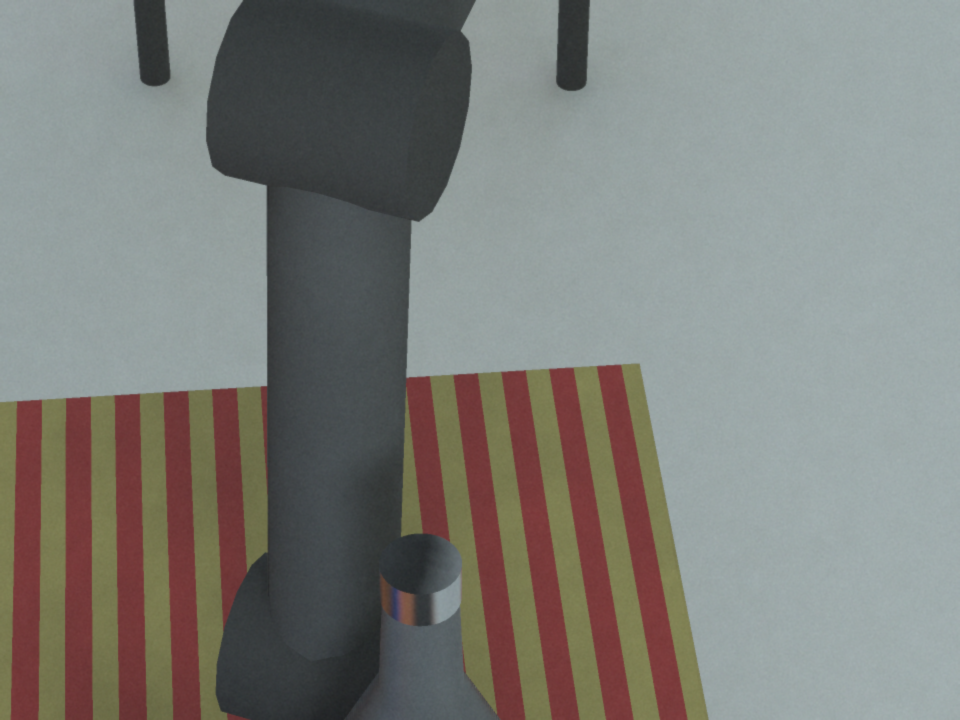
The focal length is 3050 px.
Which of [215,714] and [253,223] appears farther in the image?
[253,223]

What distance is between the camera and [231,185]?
267.9cm

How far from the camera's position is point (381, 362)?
1139 mm

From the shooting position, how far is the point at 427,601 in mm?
1091

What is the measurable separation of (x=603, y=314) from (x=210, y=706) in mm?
1163

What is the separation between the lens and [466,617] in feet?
4.86

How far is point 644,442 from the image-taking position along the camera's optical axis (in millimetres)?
1569

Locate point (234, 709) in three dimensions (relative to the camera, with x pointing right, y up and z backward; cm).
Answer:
(-10.1, -14.3, -125.1)

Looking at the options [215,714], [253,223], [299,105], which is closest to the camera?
[299,105]

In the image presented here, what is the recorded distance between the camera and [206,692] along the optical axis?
144.6cm

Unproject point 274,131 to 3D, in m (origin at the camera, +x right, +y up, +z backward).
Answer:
(-0.072, 0.080, -1.065)

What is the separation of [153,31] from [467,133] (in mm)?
296

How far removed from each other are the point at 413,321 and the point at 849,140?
45.5 cm

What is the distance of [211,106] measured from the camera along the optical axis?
42.09 inches

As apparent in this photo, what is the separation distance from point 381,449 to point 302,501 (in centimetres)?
3.8

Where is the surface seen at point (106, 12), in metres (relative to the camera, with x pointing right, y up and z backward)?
(-0.350, 0.325, -2.859)

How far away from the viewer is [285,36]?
1.07 meters

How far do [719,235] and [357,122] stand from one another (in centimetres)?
160.1

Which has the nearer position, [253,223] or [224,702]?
[224,702]

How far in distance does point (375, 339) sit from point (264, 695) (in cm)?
18.6

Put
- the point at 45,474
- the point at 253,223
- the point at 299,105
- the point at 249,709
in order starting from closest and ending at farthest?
the point at 299,105
the point at 249,709
the point at 45,474
the point at 253,223

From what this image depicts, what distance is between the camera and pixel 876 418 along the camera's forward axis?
2475 mm
